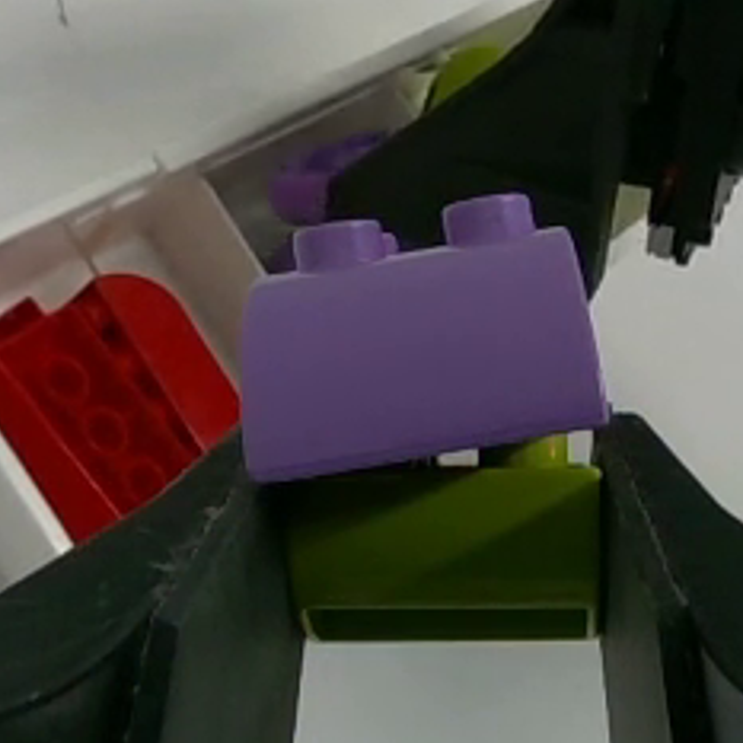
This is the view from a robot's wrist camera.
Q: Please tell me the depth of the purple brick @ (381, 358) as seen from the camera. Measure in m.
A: 0.113 m.
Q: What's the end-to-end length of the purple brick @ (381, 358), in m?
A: 0.032 m.
